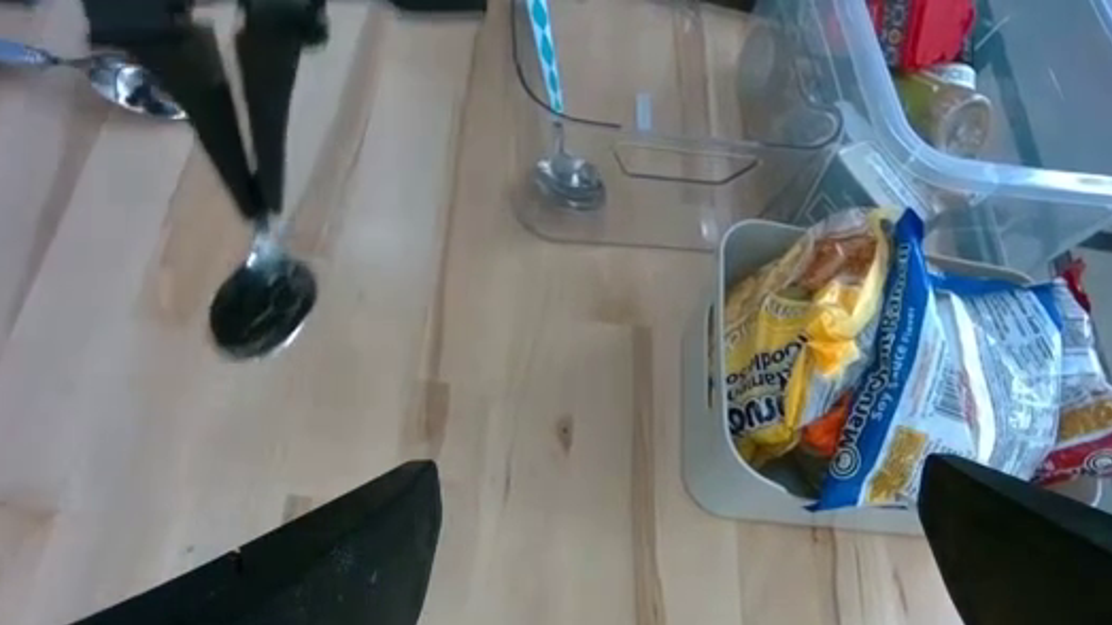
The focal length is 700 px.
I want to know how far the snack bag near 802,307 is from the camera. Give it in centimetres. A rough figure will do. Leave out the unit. 31
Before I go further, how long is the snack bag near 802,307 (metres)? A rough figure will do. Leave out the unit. 0.12
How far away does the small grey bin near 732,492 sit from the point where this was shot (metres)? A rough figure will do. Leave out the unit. 0.33
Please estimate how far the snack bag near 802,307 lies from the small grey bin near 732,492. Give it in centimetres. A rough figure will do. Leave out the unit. 9
